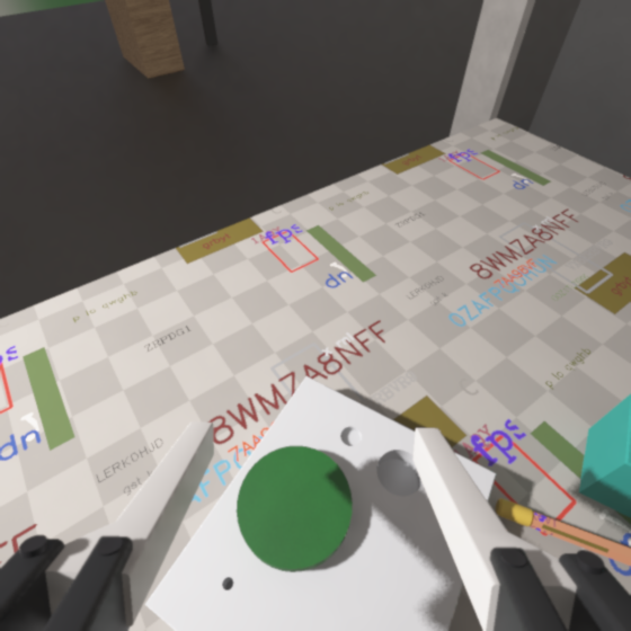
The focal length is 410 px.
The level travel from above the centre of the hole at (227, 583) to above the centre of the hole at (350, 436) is 3.1 inches.
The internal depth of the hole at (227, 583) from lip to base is 0.3 inches.
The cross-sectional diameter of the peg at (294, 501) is 1.9 inches.
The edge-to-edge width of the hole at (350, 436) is 0.4 inches.
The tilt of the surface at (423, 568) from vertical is 90°.
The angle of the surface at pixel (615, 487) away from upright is 0°.
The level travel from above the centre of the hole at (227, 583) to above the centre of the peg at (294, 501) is 1.5 inches.
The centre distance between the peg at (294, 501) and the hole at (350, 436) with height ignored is 1.6 inches.
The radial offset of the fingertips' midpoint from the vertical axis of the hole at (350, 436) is 1.2 inches.
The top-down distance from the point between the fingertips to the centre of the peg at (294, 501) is 0.4 inches.
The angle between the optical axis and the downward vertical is 40°.
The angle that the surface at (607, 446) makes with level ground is 90°.
